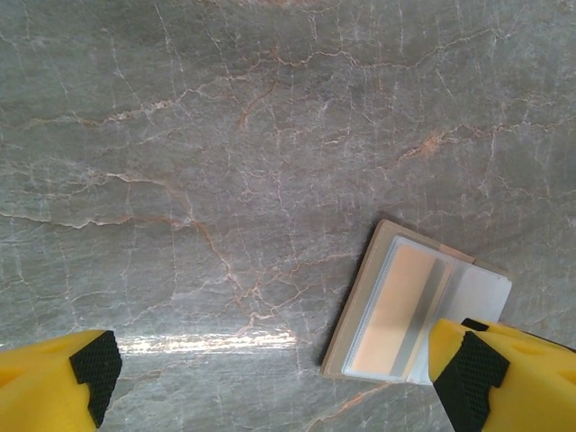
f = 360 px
viewer distance to the point at (473, 229) (centimeters): 26
camera range to the point at (269, 51) (centimeters): 17
the point at (329, 206) depth (centimeters): 20
camera range to the point at (262, 396) (centimeters): 21
the point at (334, 120)/the point at (404, 410) closer to camera: point at (334, 120)
Distance (the point at (262, 396), the point at (269, 51)) (centimeters): 19
spatial distance the point at (473, 229) to the point at (357, 82) (centimeters): 15
the point at (357, 82) observed depth (centimeters): 19
